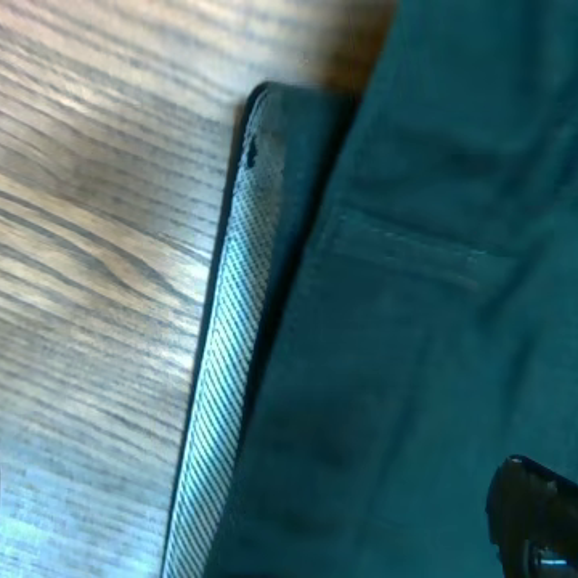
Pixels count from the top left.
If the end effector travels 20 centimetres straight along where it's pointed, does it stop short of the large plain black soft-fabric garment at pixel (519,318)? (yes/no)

no

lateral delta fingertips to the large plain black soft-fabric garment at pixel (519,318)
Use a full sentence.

To be in line with the large plain black soft-fabric garment at pixel (519,318), the fingertips should slide 9.5 centimetres to the right.

